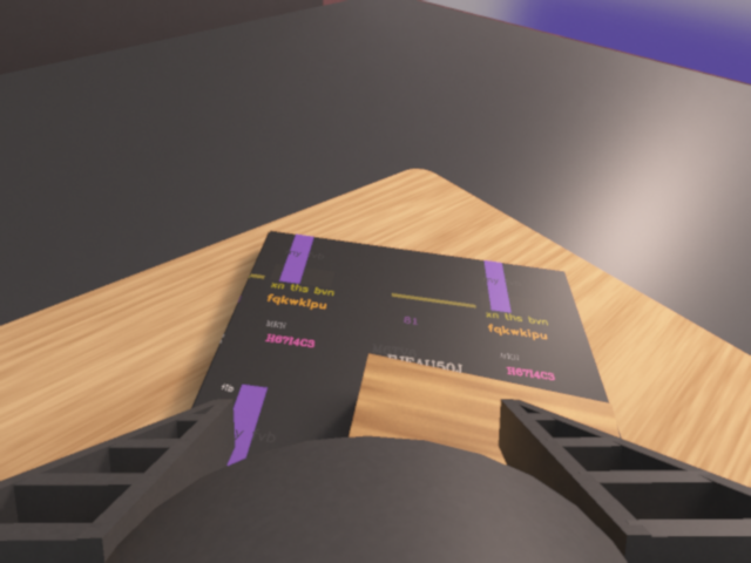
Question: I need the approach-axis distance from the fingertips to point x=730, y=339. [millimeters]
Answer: 97 mm

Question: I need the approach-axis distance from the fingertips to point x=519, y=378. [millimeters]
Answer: 53 mm

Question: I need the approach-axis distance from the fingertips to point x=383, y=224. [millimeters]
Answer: 142 mm

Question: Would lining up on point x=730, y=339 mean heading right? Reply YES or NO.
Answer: YES

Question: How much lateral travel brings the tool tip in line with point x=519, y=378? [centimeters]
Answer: 5.5 cm to the right

